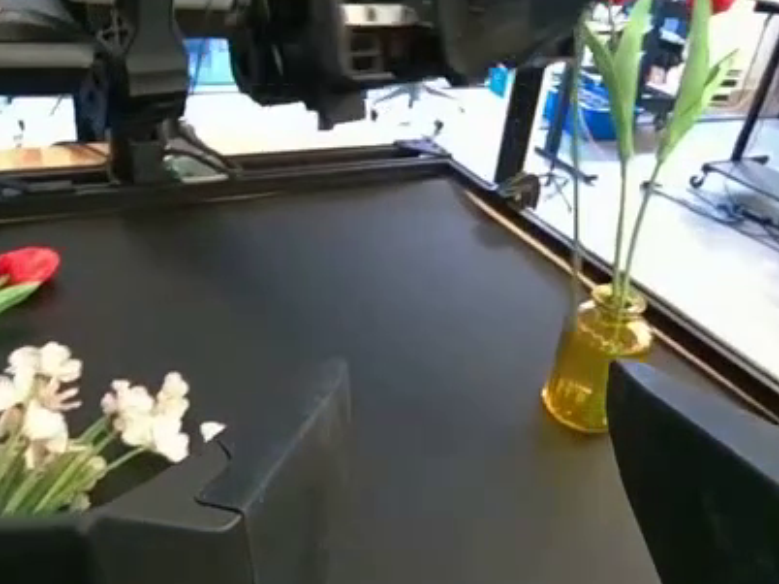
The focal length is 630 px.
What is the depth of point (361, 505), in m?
0.362
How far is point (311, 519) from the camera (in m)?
0.082
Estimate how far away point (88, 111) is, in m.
0.602
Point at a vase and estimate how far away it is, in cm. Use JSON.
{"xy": [605, 336], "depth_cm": 40.4}
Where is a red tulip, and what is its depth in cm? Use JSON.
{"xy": [28, 266], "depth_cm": 47.4}
